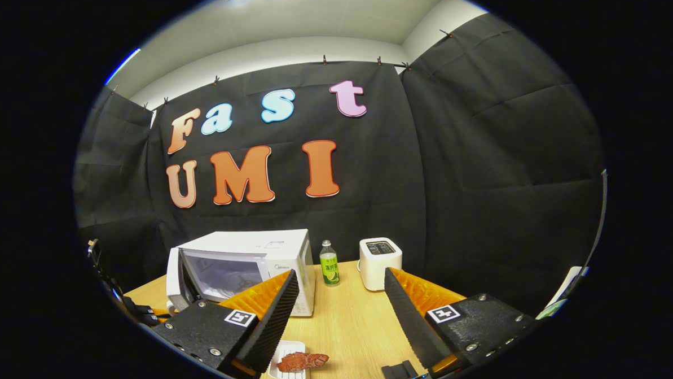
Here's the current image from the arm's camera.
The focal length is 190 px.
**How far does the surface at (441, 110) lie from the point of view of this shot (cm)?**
78.8 cm

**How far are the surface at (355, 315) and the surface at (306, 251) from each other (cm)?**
26.8 cm

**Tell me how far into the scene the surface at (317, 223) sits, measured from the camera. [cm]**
90.3 cm

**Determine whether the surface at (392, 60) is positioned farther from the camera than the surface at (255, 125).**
yep

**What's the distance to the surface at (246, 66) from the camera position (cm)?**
90.4 cm

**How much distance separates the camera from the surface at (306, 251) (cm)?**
50.1 cm

